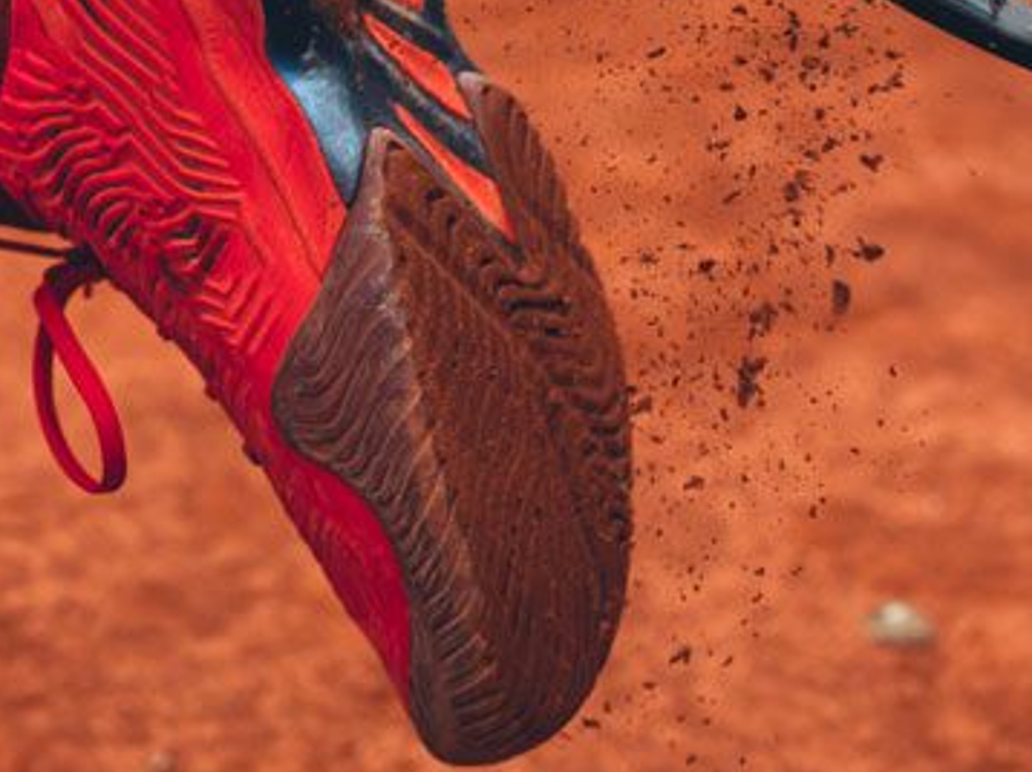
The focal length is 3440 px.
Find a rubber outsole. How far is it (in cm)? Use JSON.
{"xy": [413, 257], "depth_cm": 80.6}
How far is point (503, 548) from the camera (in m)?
0.802
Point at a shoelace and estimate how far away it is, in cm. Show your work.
Location: (76, 364)
Endpoints: (44, 246), (99, 494)
Apparent span = sqrt((99 - 44)^2 + (494 - 246)^2) = 254 px
Real span ≈ 6.5 cm
Depth = focal length * real span / apparent span = 3440 * 6.5 / 254 = 88.0 cm
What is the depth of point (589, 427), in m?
0.828
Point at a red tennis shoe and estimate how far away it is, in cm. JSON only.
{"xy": [292, 154], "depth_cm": 82.3}
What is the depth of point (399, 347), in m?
0.798
